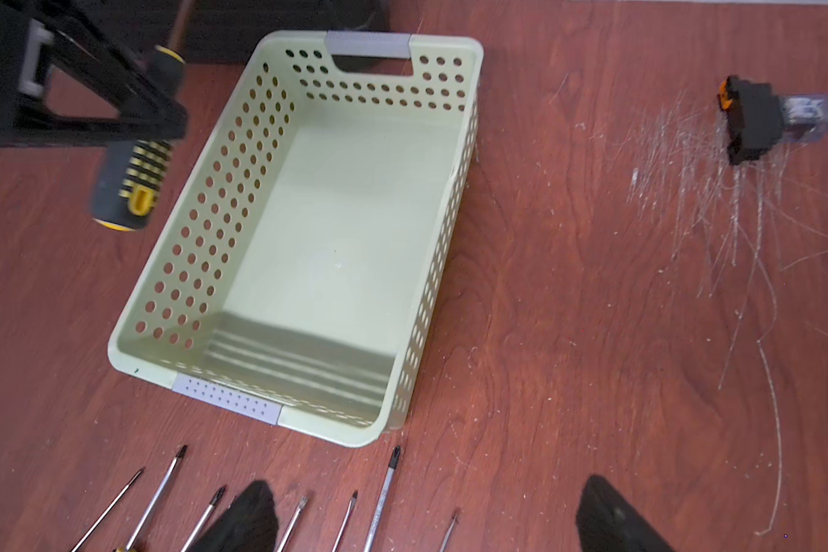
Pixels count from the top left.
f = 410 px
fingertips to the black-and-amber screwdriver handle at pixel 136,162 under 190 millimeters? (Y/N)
N
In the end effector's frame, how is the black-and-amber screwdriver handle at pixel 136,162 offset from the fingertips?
left by 172 millimeters, up by 37 millimeters and forward by 170 millimeters
